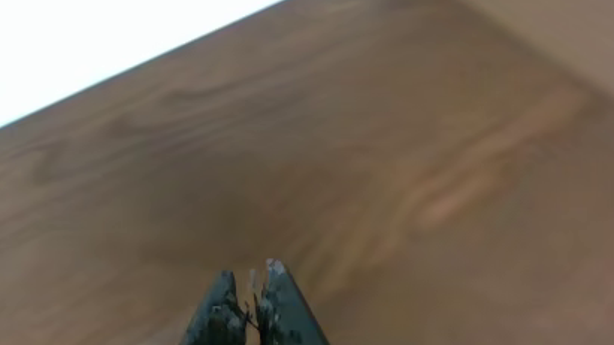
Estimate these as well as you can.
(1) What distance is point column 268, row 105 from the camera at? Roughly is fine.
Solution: 54 cm
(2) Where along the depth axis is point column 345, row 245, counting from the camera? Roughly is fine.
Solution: 45 cm
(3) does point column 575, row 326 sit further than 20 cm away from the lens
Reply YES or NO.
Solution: YES
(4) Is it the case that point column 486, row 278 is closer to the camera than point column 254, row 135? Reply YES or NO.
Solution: YES
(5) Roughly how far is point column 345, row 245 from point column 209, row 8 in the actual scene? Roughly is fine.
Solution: 33 cm
